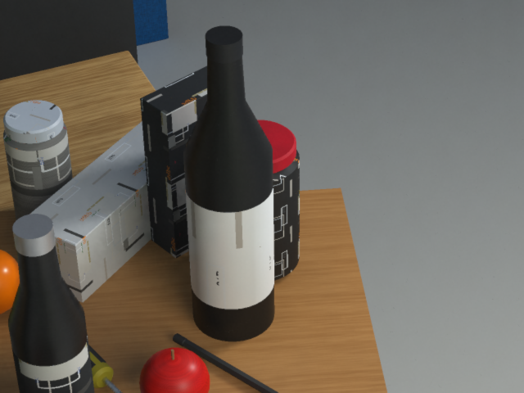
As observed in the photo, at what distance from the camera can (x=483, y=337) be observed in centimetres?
241.9

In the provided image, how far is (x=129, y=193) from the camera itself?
132.9 cm

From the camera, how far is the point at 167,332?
4.196ft

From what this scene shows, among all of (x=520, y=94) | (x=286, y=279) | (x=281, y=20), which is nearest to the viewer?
(x=286, y=279)

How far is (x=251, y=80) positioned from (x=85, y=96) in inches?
59.01

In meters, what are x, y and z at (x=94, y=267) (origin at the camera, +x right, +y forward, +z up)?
(-0.157, 1.310, -0.067)

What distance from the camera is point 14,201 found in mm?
1379

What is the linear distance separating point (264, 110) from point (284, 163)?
5.689 feet

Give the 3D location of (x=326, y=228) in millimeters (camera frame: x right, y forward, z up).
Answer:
(64, 1395, -32)

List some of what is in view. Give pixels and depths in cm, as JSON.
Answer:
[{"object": "bottle", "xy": [229, 202], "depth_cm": 117.0}]

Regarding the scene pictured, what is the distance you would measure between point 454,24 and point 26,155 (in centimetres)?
207.2

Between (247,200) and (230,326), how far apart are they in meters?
0.14

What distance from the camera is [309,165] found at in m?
2.82

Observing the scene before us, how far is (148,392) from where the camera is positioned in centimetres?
116.9

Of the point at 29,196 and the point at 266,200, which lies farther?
the point at 29,196

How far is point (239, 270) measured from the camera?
121.7 cm

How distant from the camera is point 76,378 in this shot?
1105mm

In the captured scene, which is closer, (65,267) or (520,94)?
(65,267)
